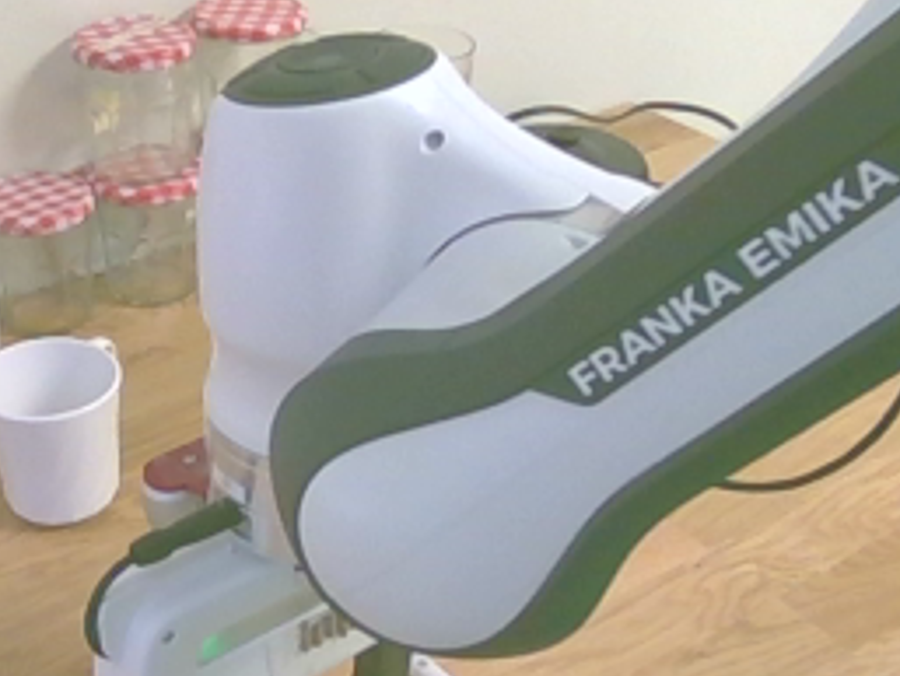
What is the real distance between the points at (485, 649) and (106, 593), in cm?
16.6
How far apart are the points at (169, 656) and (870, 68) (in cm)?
31.1
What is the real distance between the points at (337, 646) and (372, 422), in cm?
22.9
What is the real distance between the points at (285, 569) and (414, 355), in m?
0.19
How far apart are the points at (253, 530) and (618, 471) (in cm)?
19.6
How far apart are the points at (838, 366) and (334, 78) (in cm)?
18.2
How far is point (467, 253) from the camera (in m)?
0.40
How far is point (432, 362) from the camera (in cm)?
33.7
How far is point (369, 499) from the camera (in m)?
0.35
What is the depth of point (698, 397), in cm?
30.8
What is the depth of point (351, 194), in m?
0.41
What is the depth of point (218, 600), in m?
0.50
